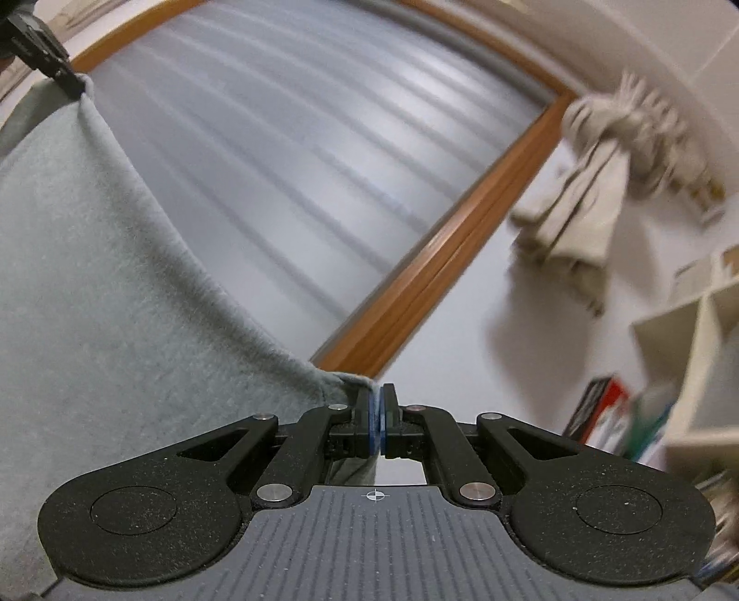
Input: Is the camera closer to the spot at (447, 464) than to the spot at (373, 230)?
Output: Yes.
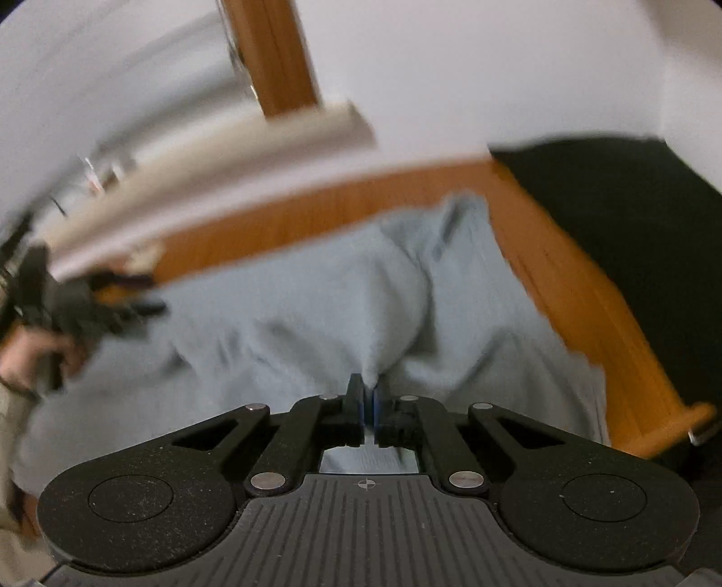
Input: Is the camera closer to the spot at (600, 161) than to the spot at (390, 61)?
Output: Yes.
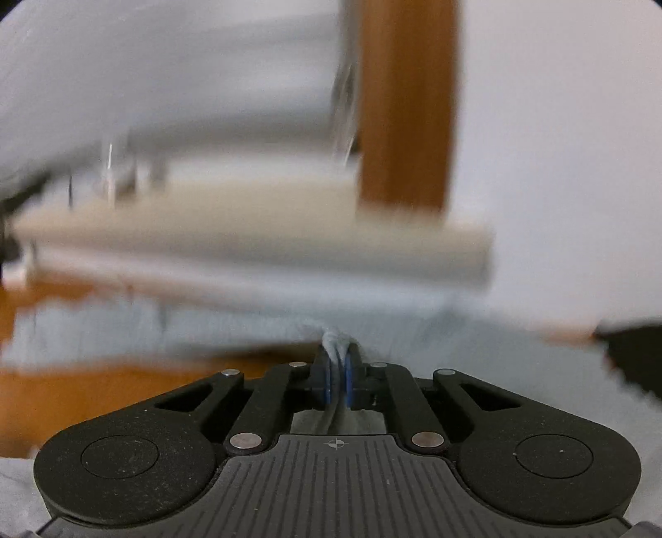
Input: Is the camera closer to the spot at (78, 206) than to the spot at (423, 176)?
Output: No.
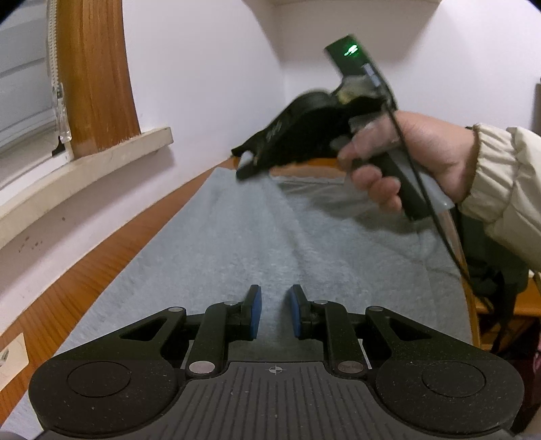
Input: Is the camera closer to the spot at (112, 268) than to the spot at (415, 28)?
Output: Yes.
